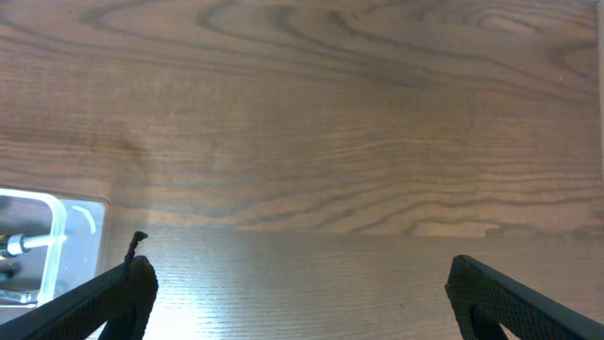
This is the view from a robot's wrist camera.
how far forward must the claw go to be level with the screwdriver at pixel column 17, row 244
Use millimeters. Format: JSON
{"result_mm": 198}
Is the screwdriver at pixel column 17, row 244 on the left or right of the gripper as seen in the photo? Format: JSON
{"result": "left"}
